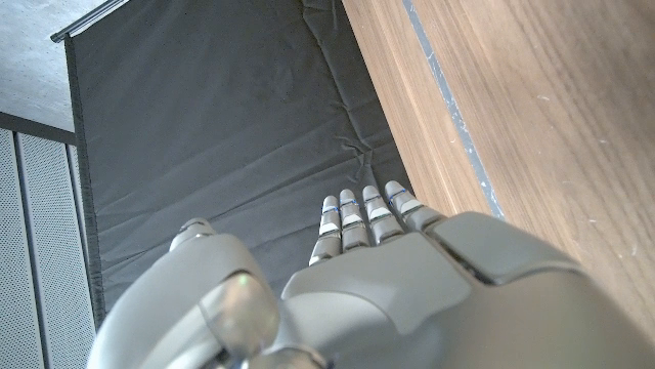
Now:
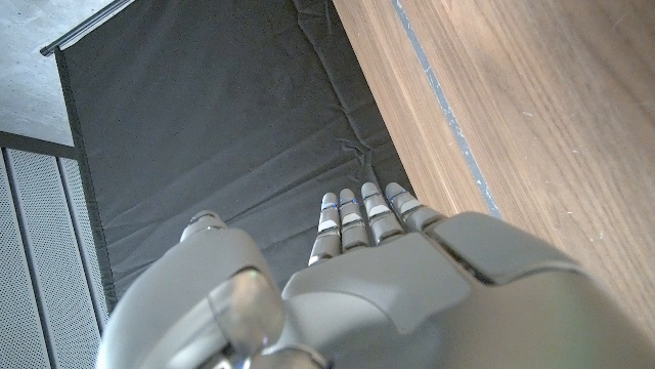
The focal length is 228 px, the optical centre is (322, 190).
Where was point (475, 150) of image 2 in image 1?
[480, 146]
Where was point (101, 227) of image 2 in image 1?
[94, 213]
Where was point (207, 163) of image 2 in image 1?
[202, 155]
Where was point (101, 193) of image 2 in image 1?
[97, 180]
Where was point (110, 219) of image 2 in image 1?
[103, 207]
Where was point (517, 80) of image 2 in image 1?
[531, 56]
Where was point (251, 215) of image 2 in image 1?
[243, 211]
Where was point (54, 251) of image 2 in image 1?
[56, 237]
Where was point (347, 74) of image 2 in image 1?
[351, 70]
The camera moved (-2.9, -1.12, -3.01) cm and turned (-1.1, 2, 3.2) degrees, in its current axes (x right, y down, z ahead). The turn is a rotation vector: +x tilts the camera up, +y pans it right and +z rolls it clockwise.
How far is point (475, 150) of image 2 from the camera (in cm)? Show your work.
In image 1: (480, 146)
Lens distortion: small
Corrected for the turn = (480, 146) rotated by (1.1, -2, -3.2) degrees = (466, 134)
Parallax in y = 134 - 150 = -16 px
Pixels from centre = 134 - 190 = -56 px
Depth = (focal length * move down - pixels from centre * move ahead) / parallax = (228 * (-1.12) - (-56) * (-3.01)) / (-16) = (-255.36 - 168.56) / (-16) = -423.92 / (-16) = 26.5 cm
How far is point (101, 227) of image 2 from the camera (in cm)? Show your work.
In image 1: (94, 213)
Lens distortion: small
Corrected for the turn = (94, 213) rotated by (1.1, -2, -3.2) degrees = (80, 223)
Parallax in x = 80 - 101 = -21 px
Pixels from centre = 80 - 322 = -242 px
Depth = (focal length * move right - pixels from centre * move ahead) / parallax = (228 * (-2.9) - (-242) * (-3.01)) / (-21) = (-661.2 - 728.42) / (-21) = -1389.62 / (-21) = 66.2 cm
